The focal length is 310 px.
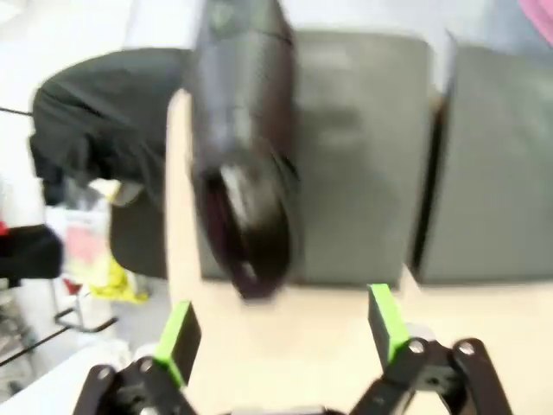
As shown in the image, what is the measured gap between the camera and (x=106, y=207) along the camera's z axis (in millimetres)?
1278

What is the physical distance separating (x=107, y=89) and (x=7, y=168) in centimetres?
154.1

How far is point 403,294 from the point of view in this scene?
363mm

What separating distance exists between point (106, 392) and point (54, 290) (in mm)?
1869

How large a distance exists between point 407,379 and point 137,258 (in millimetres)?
1036

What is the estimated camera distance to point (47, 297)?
5.277 ft

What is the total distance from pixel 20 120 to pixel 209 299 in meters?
1.86

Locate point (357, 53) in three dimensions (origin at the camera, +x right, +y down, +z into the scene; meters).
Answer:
(0.067, -0.131, 0.230)

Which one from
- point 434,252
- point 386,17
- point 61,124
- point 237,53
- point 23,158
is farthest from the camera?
point 23,158

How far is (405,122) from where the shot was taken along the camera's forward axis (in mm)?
243

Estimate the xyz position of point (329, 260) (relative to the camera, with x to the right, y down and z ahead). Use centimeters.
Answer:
(5.2, 4.7, 30.0)

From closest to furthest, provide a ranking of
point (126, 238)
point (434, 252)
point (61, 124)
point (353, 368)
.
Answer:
point (434, 252), point (353, 368), point (61, 124), point (126, 238)

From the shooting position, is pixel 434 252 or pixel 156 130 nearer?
pixel 434 252

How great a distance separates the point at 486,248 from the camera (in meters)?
0.27

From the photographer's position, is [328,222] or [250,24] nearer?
[250,24]

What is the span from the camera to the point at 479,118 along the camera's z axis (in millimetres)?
232

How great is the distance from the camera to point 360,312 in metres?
0.37

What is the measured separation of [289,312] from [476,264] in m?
0.23

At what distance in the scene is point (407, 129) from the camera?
9.65 inches

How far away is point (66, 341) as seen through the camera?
5.193ft

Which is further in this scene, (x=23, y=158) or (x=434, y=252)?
(x=23, y=158)

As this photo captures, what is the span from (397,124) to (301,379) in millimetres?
348

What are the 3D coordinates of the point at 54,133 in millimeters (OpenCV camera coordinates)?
(-555, -198, 636)
